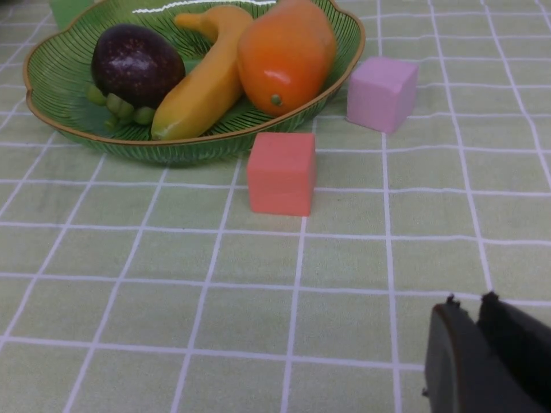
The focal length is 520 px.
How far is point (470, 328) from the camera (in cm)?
10.3
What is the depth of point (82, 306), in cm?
27.0
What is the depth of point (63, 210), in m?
0.324
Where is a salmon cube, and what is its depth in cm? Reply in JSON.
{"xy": [281, 164], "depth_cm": 28.5}
